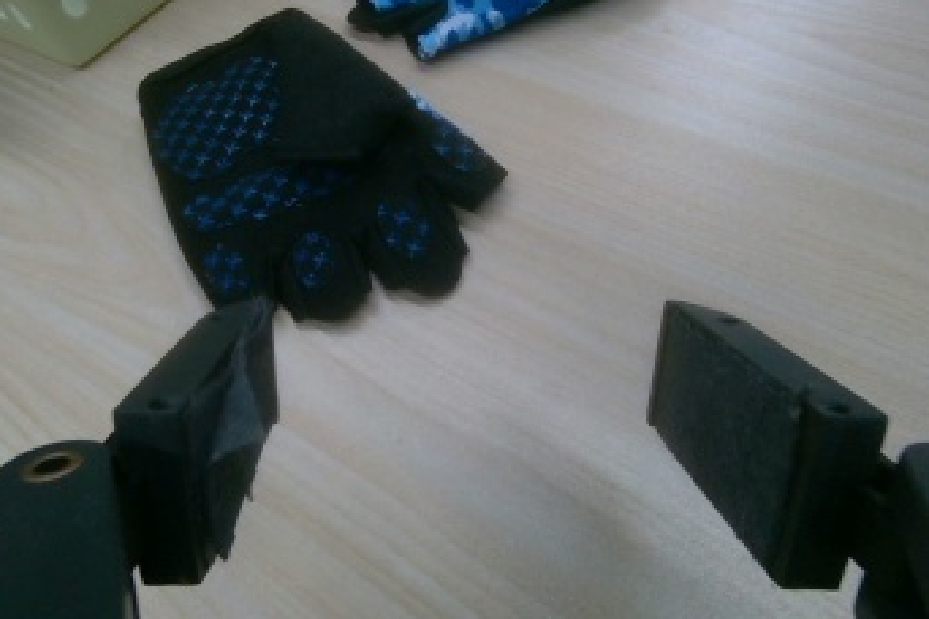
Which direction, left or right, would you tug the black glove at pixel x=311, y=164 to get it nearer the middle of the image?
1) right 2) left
1)

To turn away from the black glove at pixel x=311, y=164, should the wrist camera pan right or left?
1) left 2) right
2)

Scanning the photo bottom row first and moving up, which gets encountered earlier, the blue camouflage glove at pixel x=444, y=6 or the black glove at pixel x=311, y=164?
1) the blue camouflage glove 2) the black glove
2)

